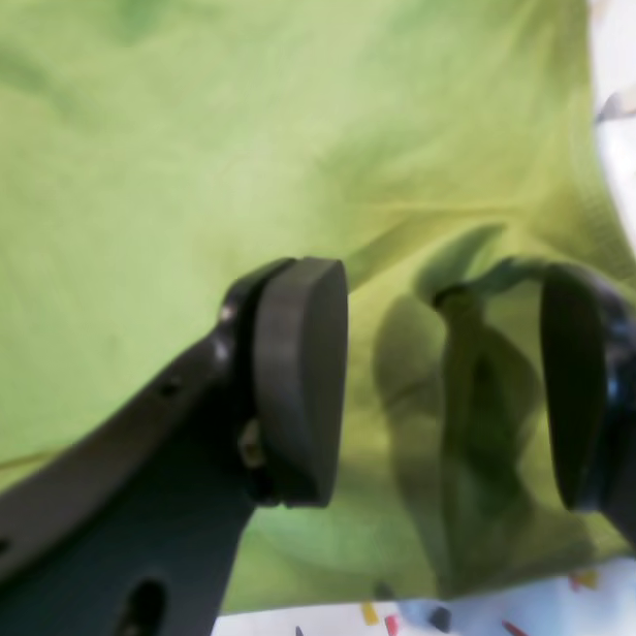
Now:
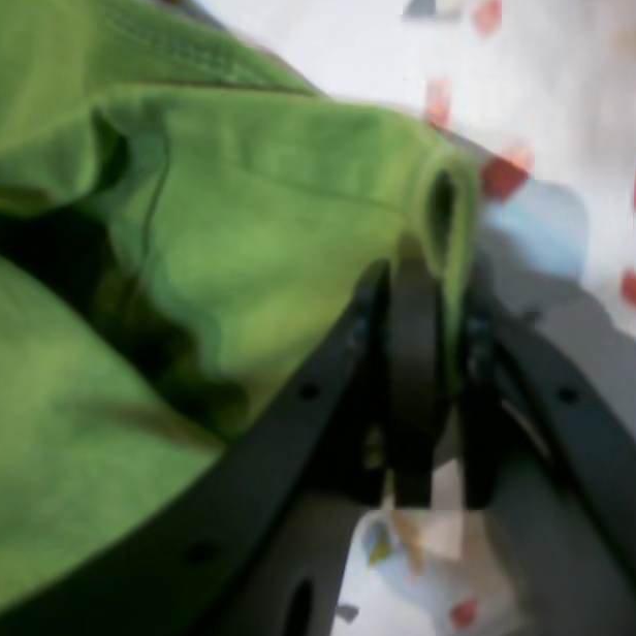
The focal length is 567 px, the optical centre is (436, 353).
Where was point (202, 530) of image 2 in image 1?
on the gripper
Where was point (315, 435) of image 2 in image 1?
on the gripper
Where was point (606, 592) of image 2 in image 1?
on the gripper
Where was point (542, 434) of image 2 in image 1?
on the gripper
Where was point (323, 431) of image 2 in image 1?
on the gripper
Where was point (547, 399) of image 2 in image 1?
on the gripper
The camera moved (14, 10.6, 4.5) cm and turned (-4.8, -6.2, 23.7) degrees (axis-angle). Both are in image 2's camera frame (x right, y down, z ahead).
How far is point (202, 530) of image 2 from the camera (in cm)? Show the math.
Match in image 1: it moves with the camera, so can't triangulate
Depth ~ 6.0 cm
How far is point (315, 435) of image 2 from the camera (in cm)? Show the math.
Match in image 1: it moves with the camera, so can't triangulate
Depth ~ 7.5 cm
